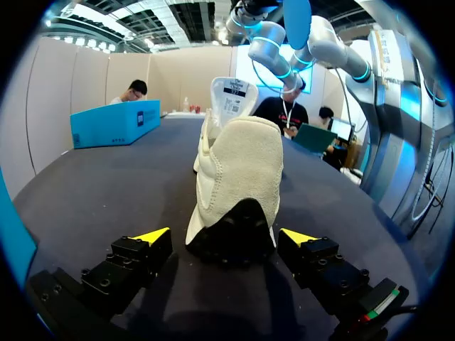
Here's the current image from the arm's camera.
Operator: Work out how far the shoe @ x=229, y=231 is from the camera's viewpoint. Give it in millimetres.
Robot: 105
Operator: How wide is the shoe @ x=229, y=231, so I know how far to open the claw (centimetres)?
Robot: 6.6
